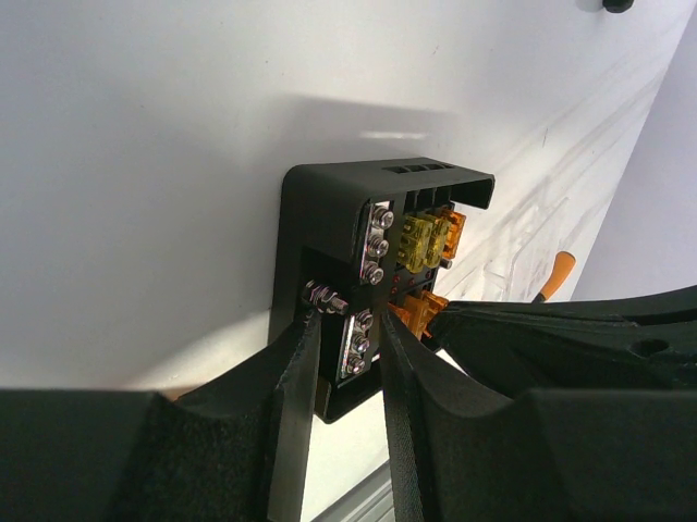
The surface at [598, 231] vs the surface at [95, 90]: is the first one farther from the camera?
Yes
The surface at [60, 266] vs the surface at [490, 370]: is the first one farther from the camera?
No
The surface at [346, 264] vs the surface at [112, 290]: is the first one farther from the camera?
Yes
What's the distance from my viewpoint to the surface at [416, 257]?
15.4 cm
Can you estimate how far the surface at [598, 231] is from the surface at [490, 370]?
50.7 cm
